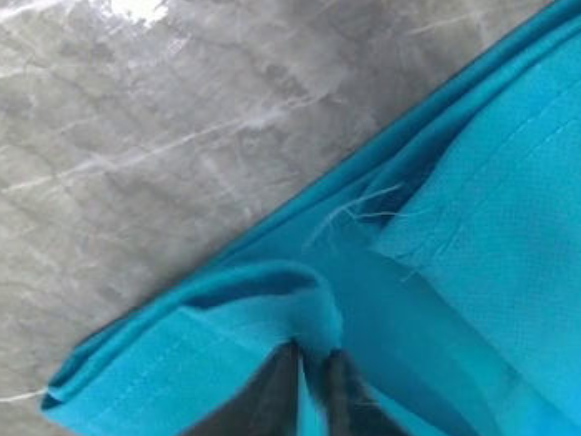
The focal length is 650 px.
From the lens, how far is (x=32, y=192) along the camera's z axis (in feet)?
0.549

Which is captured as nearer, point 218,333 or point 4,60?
point 4,60

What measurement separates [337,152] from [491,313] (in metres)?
0.063

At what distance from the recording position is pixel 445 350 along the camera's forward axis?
19.0 centimetres

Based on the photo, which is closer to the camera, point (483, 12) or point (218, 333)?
point (483, 12)

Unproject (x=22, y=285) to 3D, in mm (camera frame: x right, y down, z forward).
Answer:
(-73, 19, 182)

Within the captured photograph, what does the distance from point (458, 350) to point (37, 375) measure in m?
0.128

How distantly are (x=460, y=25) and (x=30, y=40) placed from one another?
0.306 ft

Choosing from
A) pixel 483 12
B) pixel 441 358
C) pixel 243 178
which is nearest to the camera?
pixel 483 12

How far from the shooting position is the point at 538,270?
0.561 ft

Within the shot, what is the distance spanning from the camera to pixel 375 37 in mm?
147

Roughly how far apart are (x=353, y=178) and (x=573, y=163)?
5.4cm

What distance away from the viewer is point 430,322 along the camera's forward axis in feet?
0.604

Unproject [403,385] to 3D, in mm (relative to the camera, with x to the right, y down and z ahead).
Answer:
(35, 52, 195)

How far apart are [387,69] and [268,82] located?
0.089 ft

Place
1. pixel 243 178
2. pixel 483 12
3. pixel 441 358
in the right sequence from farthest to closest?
pixel 441 358 → pixel 243 178 → pixel 483 12

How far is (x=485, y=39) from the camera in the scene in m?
0.147

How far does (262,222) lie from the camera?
6.75 inches

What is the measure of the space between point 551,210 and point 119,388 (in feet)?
0.438

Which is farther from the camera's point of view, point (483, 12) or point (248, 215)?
point (248, 215)

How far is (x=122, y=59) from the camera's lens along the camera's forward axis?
0.493ft

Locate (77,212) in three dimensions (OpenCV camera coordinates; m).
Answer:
(-0.054, -0.001, 0.170)

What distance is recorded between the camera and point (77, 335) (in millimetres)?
192
